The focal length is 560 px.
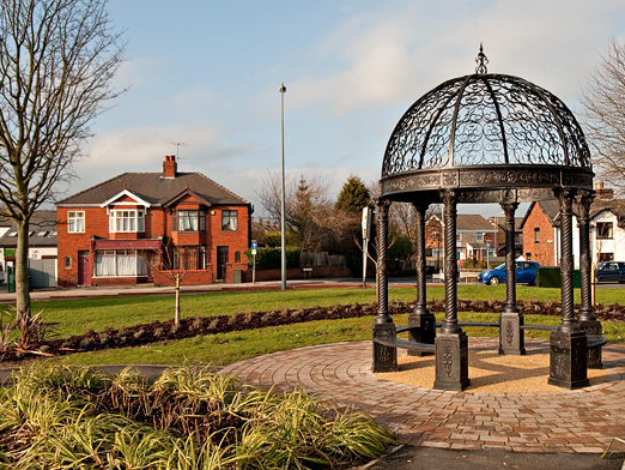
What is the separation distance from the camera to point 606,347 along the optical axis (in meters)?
11.4

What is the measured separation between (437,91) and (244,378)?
18.1 ft

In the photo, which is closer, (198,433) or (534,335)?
(198,433)

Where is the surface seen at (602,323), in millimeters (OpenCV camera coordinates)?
(7597, 2314, 15125)

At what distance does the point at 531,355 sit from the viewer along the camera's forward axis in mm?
10551

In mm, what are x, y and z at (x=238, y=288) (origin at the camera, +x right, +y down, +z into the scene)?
(-4929, 3555, 37267)

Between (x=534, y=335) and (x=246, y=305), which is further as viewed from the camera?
(x=246, y=305)

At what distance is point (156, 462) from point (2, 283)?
49.4 metres

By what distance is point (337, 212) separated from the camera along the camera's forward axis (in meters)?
56.2

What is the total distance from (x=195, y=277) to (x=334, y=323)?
30.2 meters

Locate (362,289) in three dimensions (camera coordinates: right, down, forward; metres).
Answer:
(2.48, 2.76, 28.58)

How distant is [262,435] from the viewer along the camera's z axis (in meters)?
5.01

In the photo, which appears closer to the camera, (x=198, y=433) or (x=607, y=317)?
(x=198, y=433)

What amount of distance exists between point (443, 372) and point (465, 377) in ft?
1.02

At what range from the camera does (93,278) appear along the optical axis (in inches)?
1748

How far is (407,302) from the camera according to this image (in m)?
20.7

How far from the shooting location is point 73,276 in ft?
146

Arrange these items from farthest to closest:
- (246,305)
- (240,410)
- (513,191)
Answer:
(246,305) > (513,191) > (240,410)

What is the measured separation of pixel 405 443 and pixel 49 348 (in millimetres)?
8652

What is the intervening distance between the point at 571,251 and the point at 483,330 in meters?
5.99

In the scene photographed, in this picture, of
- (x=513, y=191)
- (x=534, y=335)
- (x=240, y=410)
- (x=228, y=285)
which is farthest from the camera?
(x=228, y=285)

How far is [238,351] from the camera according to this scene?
11.2m

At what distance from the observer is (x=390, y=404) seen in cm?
726
